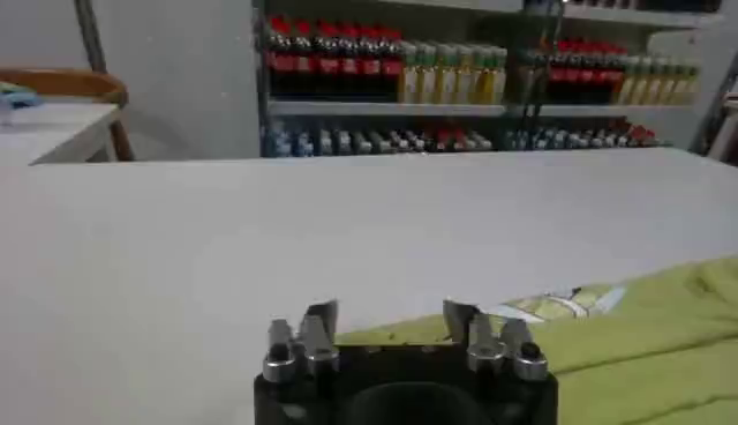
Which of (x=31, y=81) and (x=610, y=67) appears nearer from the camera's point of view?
(x=31, y=81)

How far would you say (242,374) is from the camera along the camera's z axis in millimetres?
244

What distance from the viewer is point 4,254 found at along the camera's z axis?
1.109 feet

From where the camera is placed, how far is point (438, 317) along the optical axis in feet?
0.986

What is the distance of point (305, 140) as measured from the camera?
55.04 inches

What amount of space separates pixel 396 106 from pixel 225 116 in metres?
0.865

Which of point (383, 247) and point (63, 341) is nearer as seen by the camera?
point (63, 341)

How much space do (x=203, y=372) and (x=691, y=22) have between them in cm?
207.7

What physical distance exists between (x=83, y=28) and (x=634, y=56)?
2.230 meters

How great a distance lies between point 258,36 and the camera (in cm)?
105.7

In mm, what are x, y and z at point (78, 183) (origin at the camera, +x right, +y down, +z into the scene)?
(-366, -43, 475)

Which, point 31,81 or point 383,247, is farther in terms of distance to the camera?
point 31,81

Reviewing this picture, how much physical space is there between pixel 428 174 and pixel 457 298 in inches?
11.18

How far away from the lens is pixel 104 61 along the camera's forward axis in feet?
5.074

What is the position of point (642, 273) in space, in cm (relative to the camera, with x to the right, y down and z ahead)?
(27.3, 5.6, 37.8)

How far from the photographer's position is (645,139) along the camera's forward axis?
5.705 feet

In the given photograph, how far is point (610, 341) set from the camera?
288mm

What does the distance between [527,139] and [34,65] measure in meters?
1.959

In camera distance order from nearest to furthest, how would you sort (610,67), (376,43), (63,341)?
1. (63,341)
2. (376,43)
3. (610,67)

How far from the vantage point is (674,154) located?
773mm

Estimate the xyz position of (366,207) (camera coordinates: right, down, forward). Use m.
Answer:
(-0.005, -0.012, 0.468)

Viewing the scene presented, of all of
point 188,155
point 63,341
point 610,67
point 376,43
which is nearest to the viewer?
point 63,341

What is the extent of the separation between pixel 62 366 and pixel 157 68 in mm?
1699
